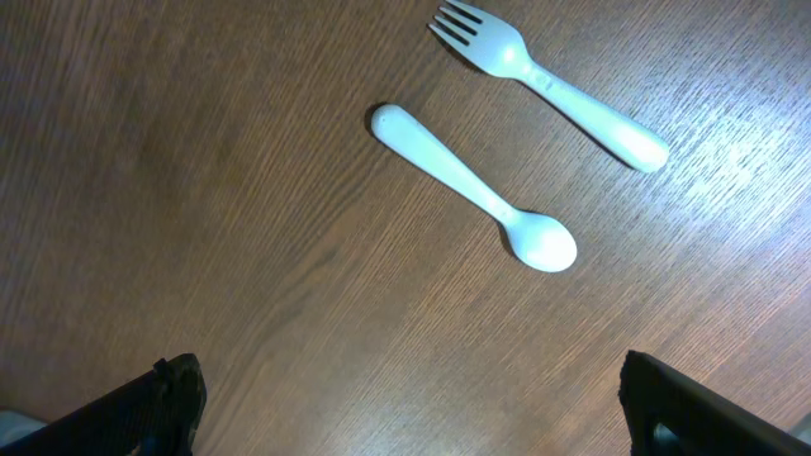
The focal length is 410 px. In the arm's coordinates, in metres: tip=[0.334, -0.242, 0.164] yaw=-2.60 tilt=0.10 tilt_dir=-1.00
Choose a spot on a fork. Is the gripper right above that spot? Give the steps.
Fork: at (488, 42)
Going straight down, the gripper lands at: (404, 192)
Offset right in the picture ≈ 0.044 m
Offset up in the picture ≈ 0.085 m
Picture right, in the arm's axes = (cos(yaw), sin(yaw)) = (cos(-2.60), sin(-2.60)) = (-0.857, -0.516)
Picture up, in the arm's axes = (-sin(yaw), cos(yaw)) = (0.516, -0.857)
Move = offset right × picture right + offset up × picture up = 0.044 × (-0.857, -0.516) + 0.085 × (0.516, -0.857) = (0.006, -0.096) m
Goal = tip + move = (0.334, -0.242) + (0.006, -0.096) = (0.340, -0.338) m
Distance to move = √(0.006² + (-0.096)²) = 0.096 m
Lined up (within 0.02 m)? 0.096 ≥ 0.02, so no
